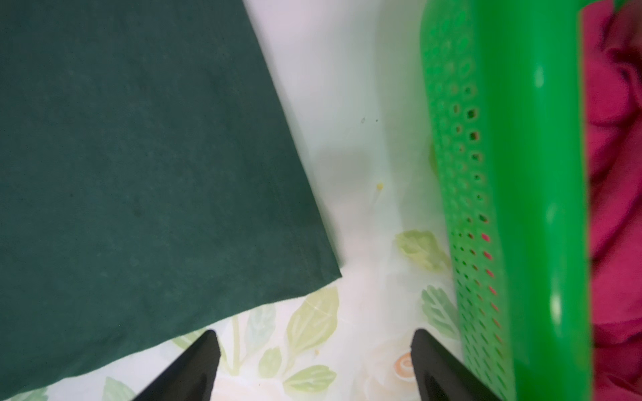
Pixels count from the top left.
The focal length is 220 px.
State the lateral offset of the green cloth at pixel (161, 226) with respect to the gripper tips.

Estimate: 9.7cm left.

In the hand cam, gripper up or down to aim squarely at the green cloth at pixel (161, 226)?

Should be up.

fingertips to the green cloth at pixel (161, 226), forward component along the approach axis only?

5.7cm from the fingertips.

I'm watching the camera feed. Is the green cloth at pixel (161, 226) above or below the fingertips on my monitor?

The green cloth at pixel (161, 226) appears above the fingertips in the image.

